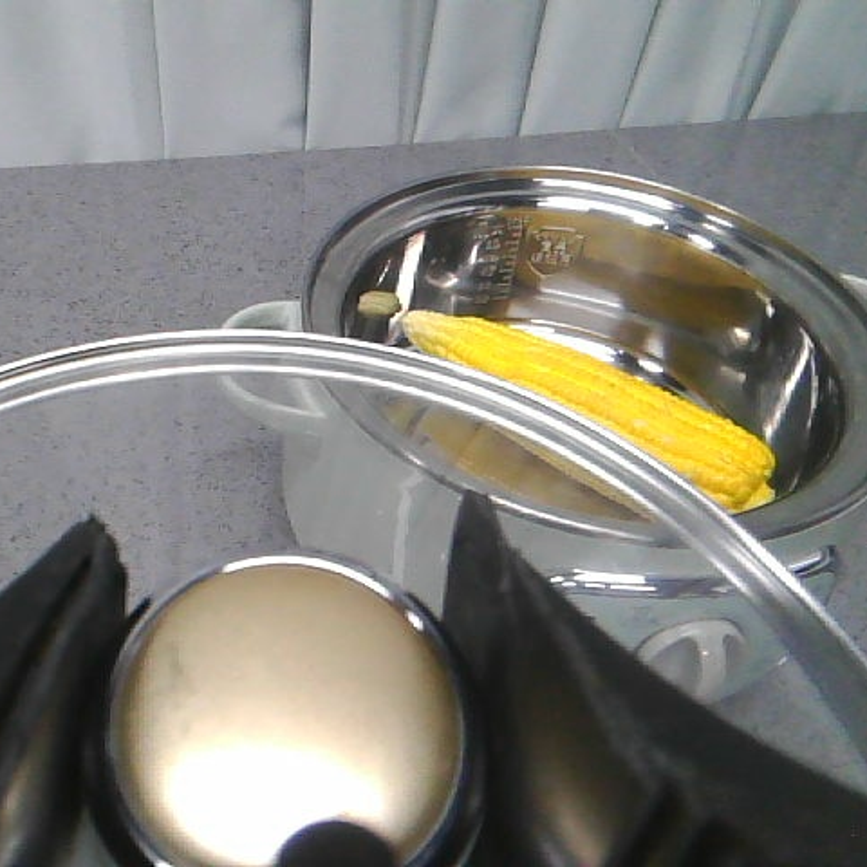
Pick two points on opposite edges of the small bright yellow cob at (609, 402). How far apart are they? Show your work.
Real size ≈ 16.9 cm
Endpoints: (438, 313), (771, 487)
Apparent size = √((771 - 438)² + (487 - 313)²) = 376 px
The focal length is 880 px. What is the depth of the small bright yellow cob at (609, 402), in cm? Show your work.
Depth = focal length · real size / apparent size = 880 · 16.9 / 376 = 39.6 cm
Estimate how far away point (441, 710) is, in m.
0.10
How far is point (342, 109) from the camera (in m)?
0.72
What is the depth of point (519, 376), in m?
0.41
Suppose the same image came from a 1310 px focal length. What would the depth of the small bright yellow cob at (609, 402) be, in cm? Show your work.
Depth = focal length · real size / apparent size = 1310 · 16.9 / 376 = 58.9 cm
